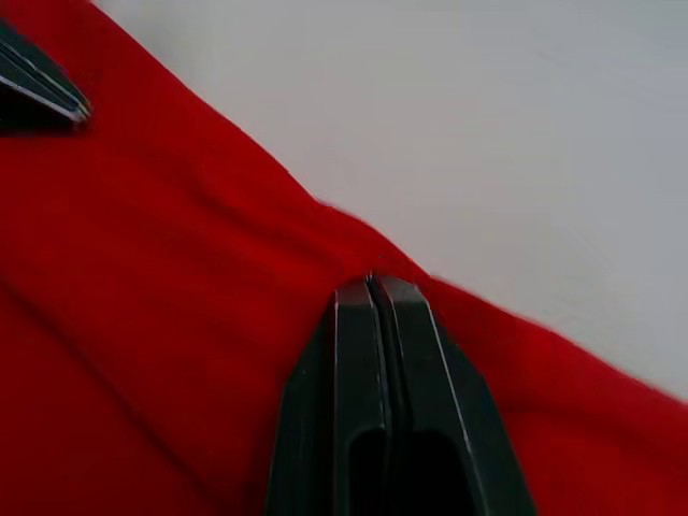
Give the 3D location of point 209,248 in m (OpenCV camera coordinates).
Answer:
(-0.032, -0.001, 0.099)

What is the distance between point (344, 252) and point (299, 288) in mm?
15

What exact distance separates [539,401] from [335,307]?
0.04 meters

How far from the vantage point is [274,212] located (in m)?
0.11

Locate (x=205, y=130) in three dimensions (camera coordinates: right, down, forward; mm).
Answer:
(-39, -35, 119)

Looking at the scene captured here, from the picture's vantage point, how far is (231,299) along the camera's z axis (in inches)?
3.68

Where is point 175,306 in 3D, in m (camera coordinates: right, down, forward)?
(-0.036, 0.011, 0.091)

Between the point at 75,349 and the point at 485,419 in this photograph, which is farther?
the point at 75,349

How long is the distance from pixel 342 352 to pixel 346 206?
0.05 m

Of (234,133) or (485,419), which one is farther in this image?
(234,133)

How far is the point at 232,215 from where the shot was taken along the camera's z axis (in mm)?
104

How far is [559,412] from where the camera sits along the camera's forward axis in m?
0.08

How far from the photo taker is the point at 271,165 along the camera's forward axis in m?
0.12

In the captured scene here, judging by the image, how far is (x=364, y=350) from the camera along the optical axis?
64mm

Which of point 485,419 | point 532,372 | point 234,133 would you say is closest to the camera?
point 485,419

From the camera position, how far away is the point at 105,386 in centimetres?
8.2

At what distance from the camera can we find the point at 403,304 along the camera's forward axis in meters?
0.07

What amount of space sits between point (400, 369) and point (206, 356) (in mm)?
43

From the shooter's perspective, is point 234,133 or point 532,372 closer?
point 532,372

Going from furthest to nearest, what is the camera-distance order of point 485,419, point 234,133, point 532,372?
1. point 234,133
2. point 532,372
3. point 485,419

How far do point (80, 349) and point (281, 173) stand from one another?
64mm

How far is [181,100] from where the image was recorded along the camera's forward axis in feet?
0.41

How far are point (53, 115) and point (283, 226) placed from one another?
0.230 feet
